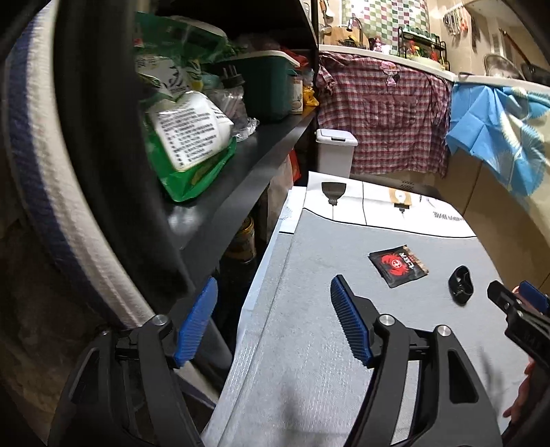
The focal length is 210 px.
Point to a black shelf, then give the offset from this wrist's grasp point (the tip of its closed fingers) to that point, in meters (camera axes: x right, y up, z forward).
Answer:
(220, 199), offset (-0.042, 0.053, 0.028)

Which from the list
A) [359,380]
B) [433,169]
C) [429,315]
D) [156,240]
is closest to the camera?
[156,240]

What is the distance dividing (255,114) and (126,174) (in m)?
0.406

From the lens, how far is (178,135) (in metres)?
0.152

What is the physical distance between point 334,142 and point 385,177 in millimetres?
499

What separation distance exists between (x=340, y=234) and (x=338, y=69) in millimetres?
971

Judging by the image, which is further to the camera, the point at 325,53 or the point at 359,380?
the point at 325,53

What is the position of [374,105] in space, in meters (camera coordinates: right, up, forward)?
(0.525, 0.627, 0.902)

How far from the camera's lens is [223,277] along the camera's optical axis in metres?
0.440

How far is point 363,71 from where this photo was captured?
0.812 metres

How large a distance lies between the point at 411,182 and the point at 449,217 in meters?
0.870

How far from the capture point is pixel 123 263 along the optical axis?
7.8 cm

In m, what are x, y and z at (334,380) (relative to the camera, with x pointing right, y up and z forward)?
(0.061, -0.160, 0.166)

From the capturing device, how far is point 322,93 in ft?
3.073

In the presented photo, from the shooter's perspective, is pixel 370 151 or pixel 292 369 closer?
pixel 292 369

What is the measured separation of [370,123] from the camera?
3.168 ft

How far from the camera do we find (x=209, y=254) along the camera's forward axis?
0.143 meters

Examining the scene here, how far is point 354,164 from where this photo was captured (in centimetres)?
110.6
